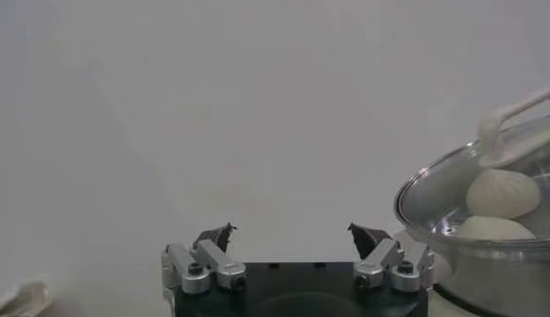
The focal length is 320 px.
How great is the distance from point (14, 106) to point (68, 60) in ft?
0.446

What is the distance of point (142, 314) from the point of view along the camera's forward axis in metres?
0.650

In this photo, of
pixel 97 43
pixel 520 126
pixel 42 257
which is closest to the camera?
pixel 520 126

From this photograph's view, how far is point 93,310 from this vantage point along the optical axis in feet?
2.122

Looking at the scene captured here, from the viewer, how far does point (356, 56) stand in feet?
1.917

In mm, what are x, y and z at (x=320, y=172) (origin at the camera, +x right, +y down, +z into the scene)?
(89, 27, 615)

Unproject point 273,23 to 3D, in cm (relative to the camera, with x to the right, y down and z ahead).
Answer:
(-0.3, -24.3, 57.1)

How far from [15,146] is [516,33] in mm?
962

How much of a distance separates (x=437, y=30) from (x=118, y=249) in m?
0.742

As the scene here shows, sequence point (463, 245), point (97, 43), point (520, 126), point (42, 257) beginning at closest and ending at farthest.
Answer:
point (463, 245) < point (520, 126) < point (97, 43) < point (42, 257)

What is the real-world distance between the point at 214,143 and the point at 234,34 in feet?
0.663

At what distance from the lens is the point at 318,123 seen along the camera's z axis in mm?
600

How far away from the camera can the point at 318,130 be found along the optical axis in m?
0.603

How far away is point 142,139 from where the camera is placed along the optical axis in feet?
1.955

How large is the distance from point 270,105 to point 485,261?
42.6cm

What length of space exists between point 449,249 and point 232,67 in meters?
0.456

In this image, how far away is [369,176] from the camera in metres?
0.619

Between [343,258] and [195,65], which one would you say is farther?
[343,258]

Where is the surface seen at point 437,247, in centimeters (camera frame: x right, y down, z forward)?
(14.6, 8.0, 28.4)

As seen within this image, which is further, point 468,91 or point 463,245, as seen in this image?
point 468,91

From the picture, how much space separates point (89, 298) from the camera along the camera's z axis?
0.642 m

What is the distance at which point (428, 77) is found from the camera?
1.946 feet

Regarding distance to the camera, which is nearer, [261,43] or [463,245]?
[463,245]
